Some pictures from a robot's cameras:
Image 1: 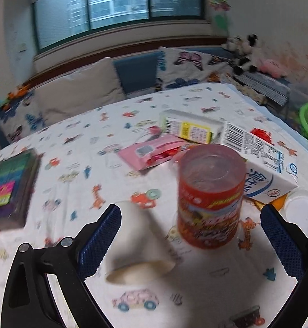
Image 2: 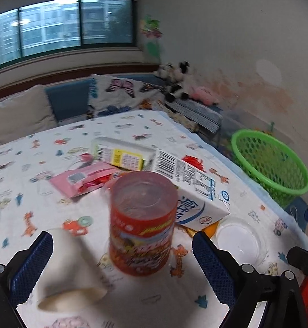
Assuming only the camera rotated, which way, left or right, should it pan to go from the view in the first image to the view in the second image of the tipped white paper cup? Right
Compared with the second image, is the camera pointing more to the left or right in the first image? Left
